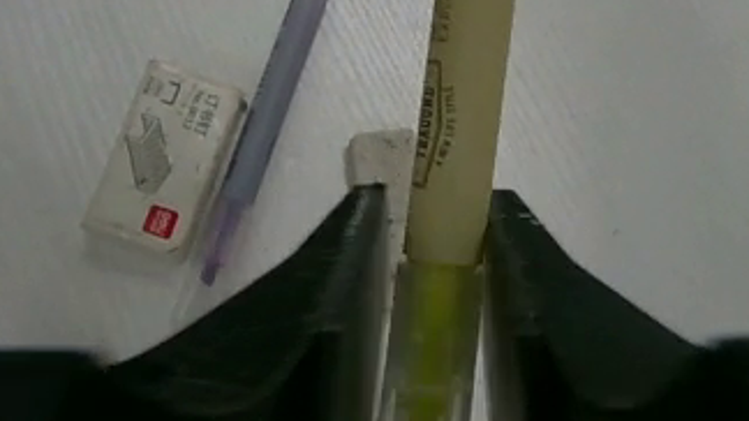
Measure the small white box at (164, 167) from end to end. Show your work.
Real size ≈ 5.2 cm
Endpoints: (132, 244), (201, 80)
Size in the image = √((201 − 132)² + (244 − 80)²) = 178 px
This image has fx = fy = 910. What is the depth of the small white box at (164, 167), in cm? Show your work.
Distance from the camera = focal length × real size / size in the image = 910 × 5.2 / 178 = 26.6 cm
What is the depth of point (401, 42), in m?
0.307
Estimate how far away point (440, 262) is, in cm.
12.5
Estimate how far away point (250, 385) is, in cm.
7.1
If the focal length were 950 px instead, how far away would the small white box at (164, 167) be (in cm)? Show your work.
Distance from the camera = focal length × real size / size in the image = 950 × 5.2 / 178 = 27.8 cm
